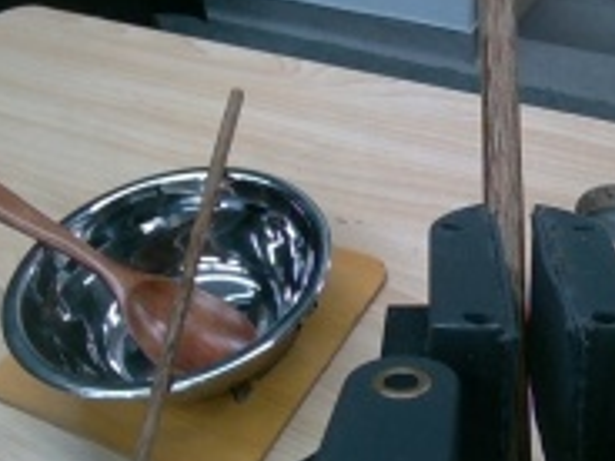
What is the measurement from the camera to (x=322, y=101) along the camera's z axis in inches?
19.69

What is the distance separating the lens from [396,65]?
167.9 centimetres

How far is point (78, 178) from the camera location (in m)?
0.47

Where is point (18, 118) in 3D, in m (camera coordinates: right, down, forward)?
(-0.192, -0.077, 0.538)

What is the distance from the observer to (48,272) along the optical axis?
0.34 meters

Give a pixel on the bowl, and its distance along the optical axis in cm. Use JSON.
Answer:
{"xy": [252, 245], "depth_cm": 36.1}

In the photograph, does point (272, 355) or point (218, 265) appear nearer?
point (272, 355)

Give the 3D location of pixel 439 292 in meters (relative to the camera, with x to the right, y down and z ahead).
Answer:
(0.015, 0.007, 0.081)

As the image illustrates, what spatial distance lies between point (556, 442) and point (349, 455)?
0.099 feet

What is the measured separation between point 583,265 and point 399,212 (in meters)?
0.32

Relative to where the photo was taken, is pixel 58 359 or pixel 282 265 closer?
pixel 58 359

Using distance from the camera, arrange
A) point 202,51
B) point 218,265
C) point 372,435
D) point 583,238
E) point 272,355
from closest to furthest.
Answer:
point 372,435 → point 583,238 → point 272,355 → point 218,265 → point 202,51

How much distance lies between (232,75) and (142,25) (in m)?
1.22

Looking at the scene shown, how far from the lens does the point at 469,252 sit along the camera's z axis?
89mm

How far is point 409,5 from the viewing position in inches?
66.10

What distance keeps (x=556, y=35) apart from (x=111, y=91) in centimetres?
141.2

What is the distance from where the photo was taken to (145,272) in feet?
1.22

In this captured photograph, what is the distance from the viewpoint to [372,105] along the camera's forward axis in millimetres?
489
